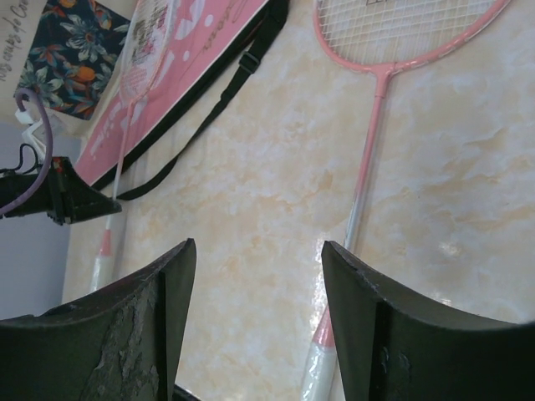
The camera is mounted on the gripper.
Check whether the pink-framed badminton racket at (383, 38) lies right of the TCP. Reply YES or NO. YES
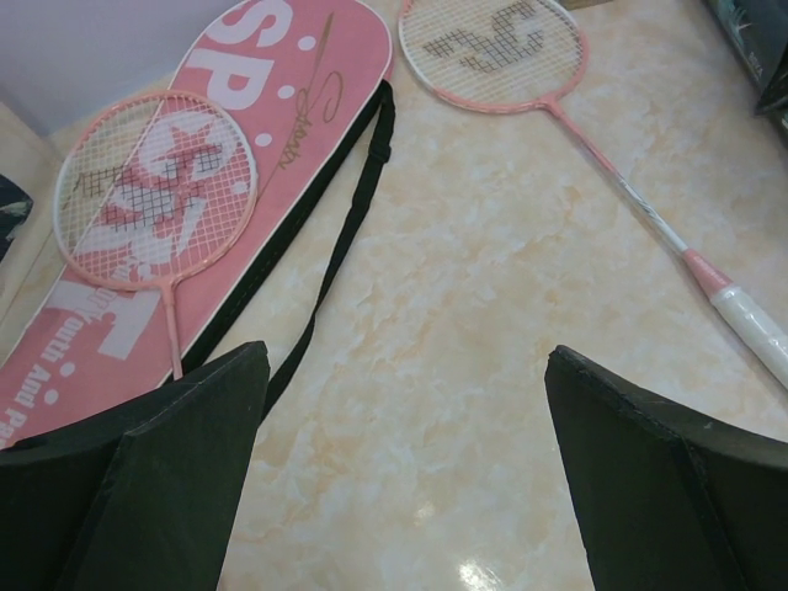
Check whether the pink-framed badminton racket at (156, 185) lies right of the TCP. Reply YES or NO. NO
